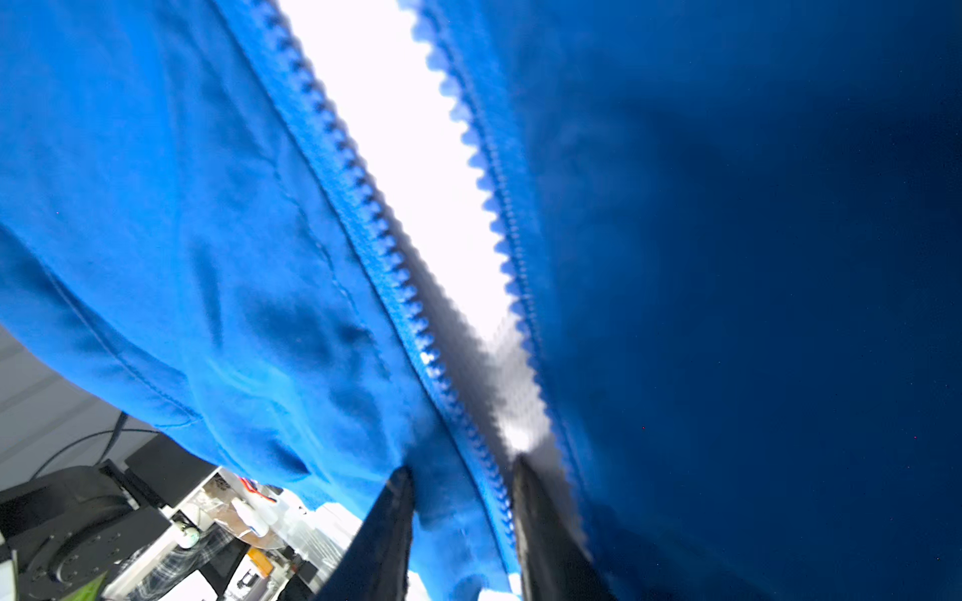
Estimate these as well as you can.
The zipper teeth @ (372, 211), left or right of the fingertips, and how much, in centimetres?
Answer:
1.9 cm left
